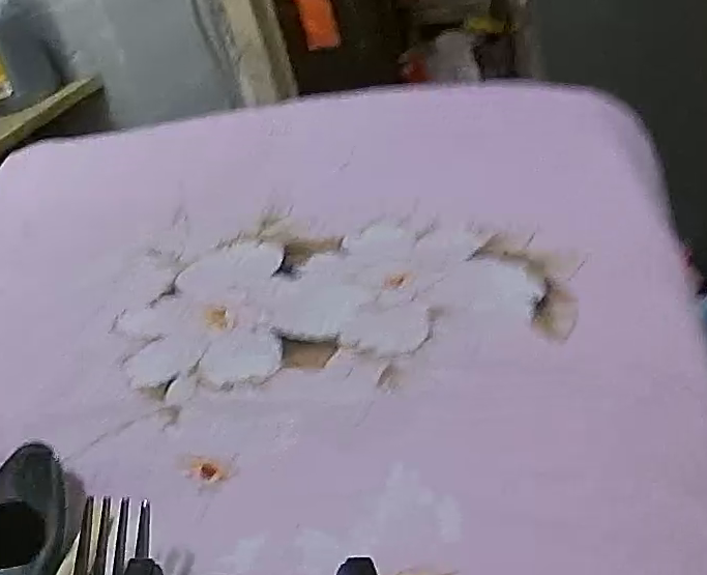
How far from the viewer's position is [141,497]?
17.2 cm

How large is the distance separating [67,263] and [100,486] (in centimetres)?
18.4

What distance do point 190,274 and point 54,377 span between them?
8.1 cm

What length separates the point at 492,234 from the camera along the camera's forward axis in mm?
267

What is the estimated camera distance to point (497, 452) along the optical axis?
0.169 m

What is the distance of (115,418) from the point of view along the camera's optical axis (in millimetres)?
212

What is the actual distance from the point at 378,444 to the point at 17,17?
0.826 meters

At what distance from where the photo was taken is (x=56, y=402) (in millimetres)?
225

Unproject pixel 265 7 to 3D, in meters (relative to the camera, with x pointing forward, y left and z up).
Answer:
(0.772, 0.098, 0.369)

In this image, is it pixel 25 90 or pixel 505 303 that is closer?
pixel 505 303

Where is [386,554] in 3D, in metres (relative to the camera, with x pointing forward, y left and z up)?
(0.145, -0.009, -0.064)

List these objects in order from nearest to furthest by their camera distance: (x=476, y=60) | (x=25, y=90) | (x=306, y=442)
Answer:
(x=306, y=442)
(x=25, y=90)
(x=476, y=60)

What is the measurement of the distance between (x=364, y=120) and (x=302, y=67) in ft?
1.770

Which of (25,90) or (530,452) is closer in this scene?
(530,452)

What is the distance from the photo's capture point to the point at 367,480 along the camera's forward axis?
6.56 inches

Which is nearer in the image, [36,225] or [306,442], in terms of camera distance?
[306,442]

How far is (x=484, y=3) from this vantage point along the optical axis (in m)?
1.732

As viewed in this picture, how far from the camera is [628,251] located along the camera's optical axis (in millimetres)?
242

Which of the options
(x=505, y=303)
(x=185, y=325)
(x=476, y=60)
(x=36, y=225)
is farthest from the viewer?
(x=476, y=60)

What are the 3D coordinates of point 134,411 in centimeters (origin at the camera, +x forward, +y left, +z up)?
(21.3, 7.7, -4.3)

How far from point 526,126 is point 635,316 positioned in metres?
0.168

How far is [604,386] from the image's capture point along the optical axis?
0.185 m

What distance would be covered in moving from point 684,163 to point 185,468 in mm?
1137
